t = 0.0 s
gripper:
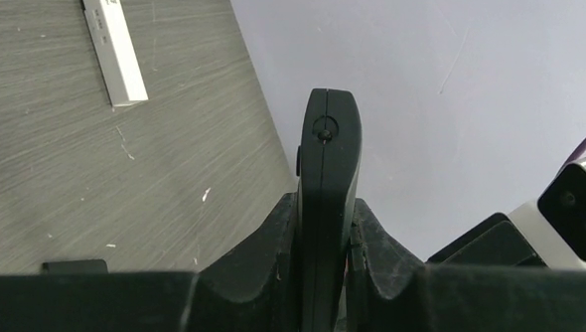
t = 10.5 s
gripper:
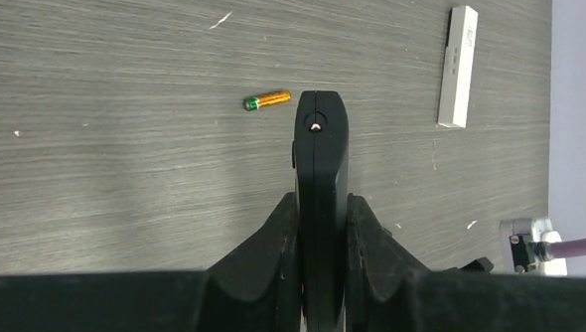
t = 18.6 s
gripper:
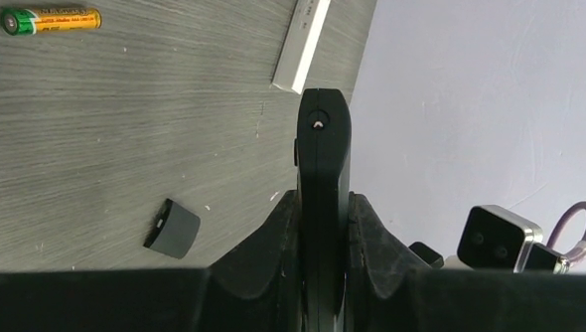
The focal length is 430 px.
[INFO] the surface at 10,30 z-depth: 181 millimetres
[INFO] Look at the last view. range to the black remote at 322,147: 103 millimetres
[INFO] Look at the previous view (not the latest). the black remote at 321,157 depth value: 101 millimetres
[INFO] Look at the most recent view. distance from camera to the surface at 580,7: 664 millimetres
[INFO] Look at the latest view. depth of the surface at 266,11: 383 millimetres
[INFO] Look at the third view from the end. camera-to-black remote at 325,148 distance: 100 millimetres
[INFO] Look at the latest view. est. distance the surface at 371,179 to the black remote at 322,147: 739 millimetres
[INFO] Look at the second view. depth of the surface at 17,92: 262 millimetres
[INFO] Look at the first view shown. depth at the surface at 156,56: 534 millimetres
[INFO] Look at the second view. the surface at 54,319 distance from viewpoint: 34 millimetres
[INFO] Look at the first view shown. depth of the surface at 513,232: 212 millimetres
